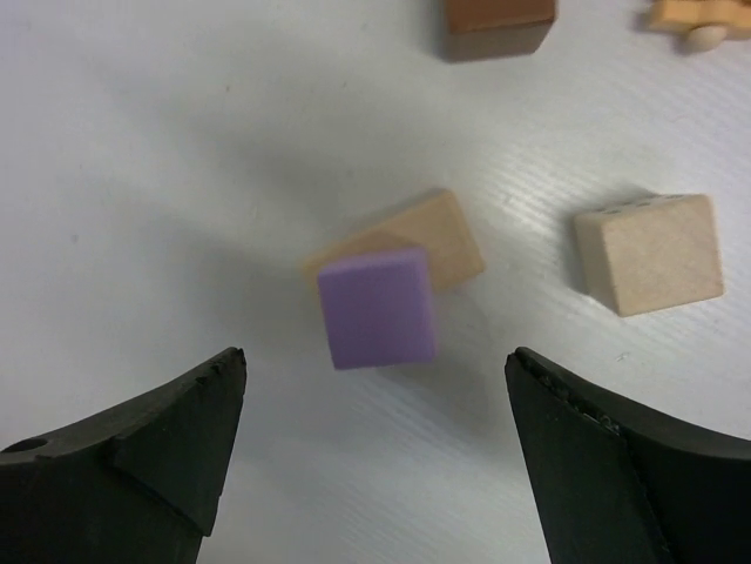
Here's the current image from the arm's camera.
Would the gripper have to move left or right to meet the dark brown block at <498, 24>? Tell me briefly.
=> From what I can see, right.
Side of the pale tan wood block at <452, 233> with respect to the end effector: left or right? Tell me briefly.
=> Right, as far as I can tell.
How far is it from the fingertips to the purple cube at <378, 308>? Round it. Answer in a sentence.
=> I'd put it at 3 centimetres.
